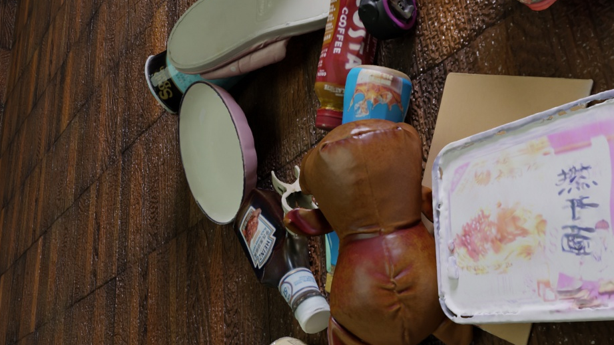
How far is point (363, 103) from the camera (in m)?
0.56
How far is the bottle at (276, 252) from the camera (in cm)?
68.9
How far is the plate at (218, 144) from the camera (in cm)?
81.3
